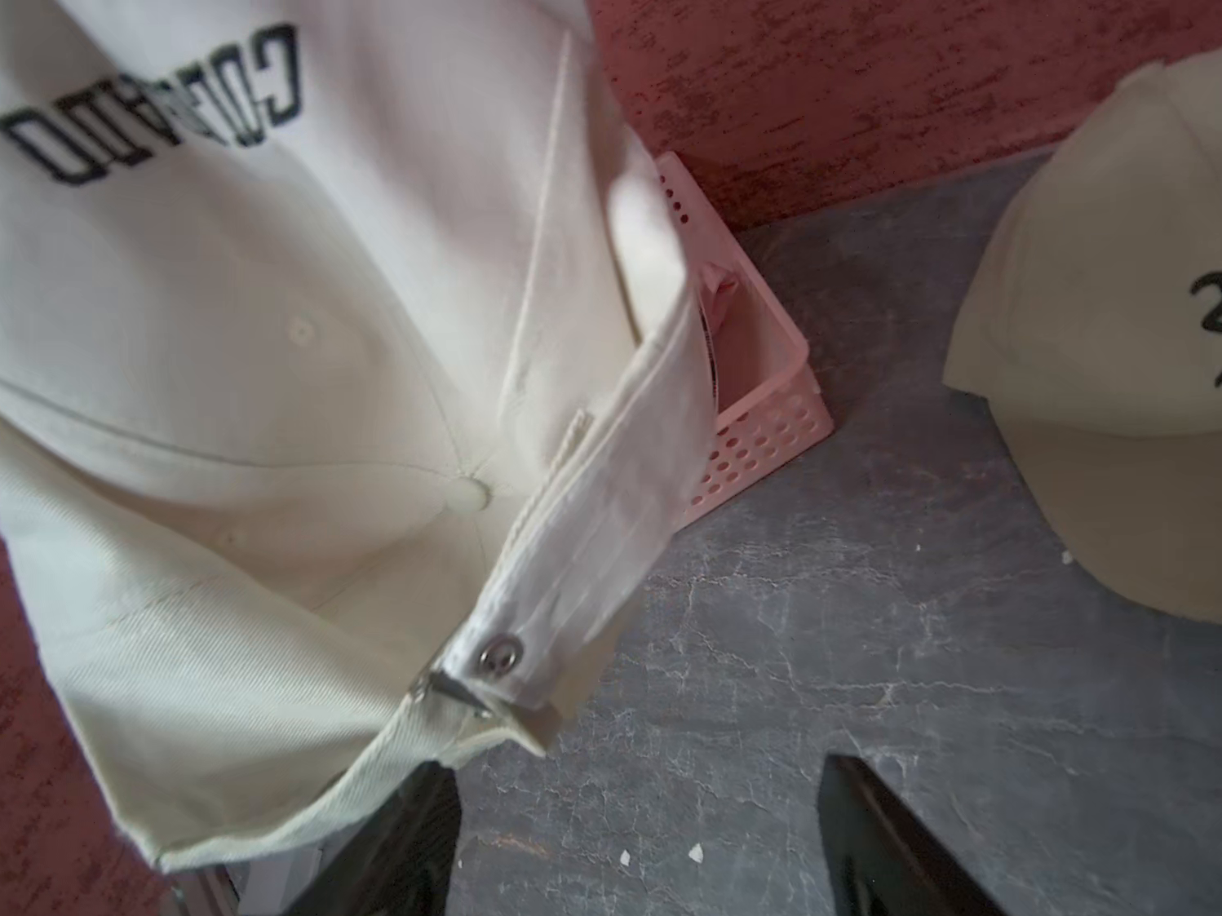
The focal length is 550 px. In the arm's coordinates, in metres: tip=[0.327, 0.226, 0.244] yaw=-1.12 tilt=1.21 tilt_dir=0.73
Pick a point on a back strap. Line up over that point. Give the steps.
Back strap: pixel (578, 550)
Spot straight below the gripper: (938, 884)
Error right in the picture ≈ 0.002 m
Error up in the picture ≈ 0.034 m
Picture right, in the arm's axes = (cos(yaw), sin(yaw)) = (cos(-1.12), sin(-1.12)) = (0.436, -0.900)
Picture up, in the arm's axes = (-sin(yaw), cos(yaw)) = (0.900, 0.436)
Move = error right * picture right + error up * picture up = 0.002 * (0.436, -0.900) + 0.034 * (0.900, 0.436) = (0.031, 0.013) m
Target = tip + move = (0.327, 0.226) + (0.031, 0.013) = (0.358, 0.239) m
Distance to move = sqrt(0.031^2 + 0.013^2) = 0.034 m
Already lined up (within 0.02 m)? 0.034 >= 0.02, so no
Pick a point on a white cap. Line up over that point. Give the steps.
White cap: pixel (263, 355)
Spot straight below the gripper: (938, 884)
Error right in the picture ≈ -0.075 m
Error up in the picture ≈ 0.095 m
Picture right, in the arm's axes = (cos(yaw), sin(yaw)) = (cos(-1.12), sin(-1.12)) = (0.436, -0.900)
Picture up, in the arm's axes = (-sin(yaw), cos(yaw)) = (0.900, 0.436)
Move = error right * picture right + error up * picture up = -0.075 * (0.436, -0.900) + 0.095 * (0.900, 0.436) = (0.053, 0.109) m
Target = tip + move = (0.327, 0.226) + (0.053, 0.109) = (0.380, 0.335) m
Distance to move = sqrt(0.053^2 + 0.109^2) = 0.121 m
Already lined up (within 0.02 m)? 0.121 >= 0.02, so no
